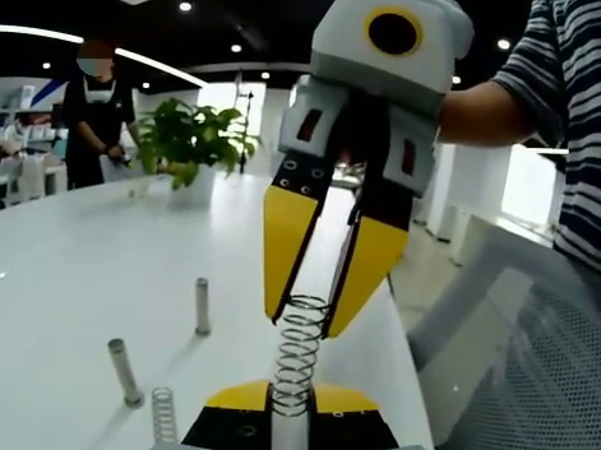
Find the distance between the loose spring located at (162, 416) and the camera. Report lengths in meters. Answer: around 0.133 m
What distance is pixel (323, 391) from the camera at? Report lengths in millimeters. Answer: around 90 mm
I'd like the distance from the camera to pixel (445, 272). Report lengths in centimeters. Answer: around 291.5 cm
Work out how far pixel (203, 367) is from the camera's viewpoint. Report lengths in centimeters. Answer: around 19.1 cm
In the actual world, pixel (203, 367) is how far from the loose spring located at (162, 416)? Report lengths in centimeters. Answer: around 6.1 cm
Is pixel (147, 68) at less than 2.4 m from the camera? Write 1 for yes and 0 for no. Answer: 0
